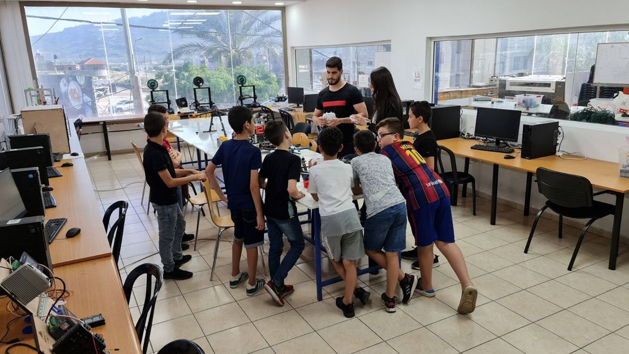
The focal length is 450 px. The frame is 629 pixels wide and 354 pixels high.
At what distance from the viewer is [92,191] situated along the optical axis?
12.2ft

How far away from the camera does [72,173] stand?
4.37 m

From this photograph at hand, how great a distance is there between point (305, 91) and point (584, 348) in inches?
303

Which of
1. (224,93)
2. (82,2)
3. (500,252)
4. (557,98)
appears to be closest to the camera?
(500,252)

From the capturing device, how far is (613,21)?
3.95 meters

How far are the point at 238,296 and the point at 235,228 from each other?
0.51 meters

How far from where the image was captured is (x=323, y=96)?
14.2 ft

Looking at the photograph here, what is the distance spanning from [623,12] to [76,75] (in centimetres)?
854

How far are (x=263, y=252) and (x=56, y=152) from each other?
2.83 meters

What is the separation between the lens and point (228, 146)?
3147 millimetres

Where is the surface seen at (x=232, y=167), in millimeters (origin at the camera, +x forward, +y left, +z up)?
(3139, 566, 64)

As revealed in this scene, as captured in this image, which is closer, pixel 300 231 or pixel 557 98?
pixel 300 231

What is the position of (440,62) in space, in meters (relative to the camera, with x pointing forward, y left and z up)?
(6.16, -1.71, 1.56)

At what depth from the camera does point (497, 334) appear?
9.19ft

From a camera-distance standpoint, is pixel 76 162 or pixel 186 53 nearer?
pixel 76 162

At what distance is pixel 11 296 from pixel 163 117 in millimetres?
2028

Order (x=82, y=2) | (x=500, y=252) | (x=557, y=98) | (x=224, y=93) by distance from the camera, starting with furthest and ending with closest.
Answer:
(x=224, y=93)
(x=82, y=2)
(x=557, y=98)
(x=500, y=252)

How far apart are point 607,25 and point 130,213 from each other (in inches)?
207

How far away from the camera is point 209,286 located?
3.53 metres

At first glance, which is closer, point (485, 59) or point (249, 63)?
point (485, 59)

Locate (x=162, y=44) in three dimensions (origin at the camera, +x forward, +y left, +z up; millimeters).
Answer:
(9039, 3027, 2631)

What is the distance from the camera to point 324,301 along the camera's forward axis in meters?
3.26

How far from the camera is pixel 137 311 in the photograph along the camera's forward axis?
320 centimetres
